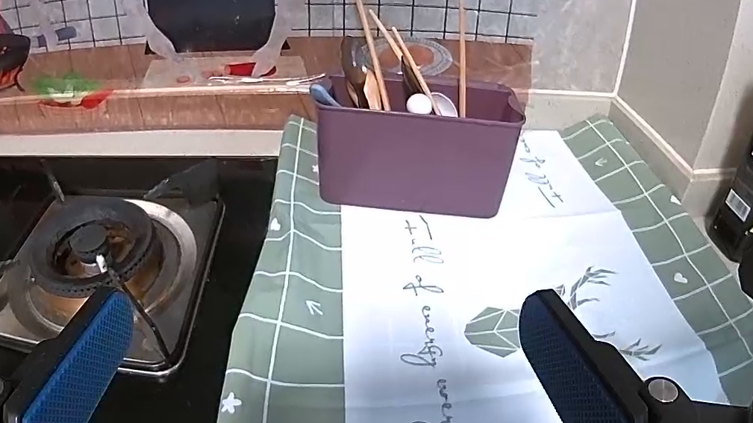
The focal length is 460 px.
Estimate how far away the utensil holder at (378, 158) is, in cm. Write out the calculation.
Real size ≈ 17.9 cm
Edges: (317, 137), (514, 152)
Apparent size = √((514 − 317)² + (152 − 137)²) = 198 px
Depth = focal length × real size / apparent size = 460 × 17.9 / 198 = 41.6 cm
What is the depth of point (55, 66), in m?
0.552
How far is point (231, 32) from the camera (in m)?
0.532
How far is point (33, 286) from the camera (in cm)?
32.9
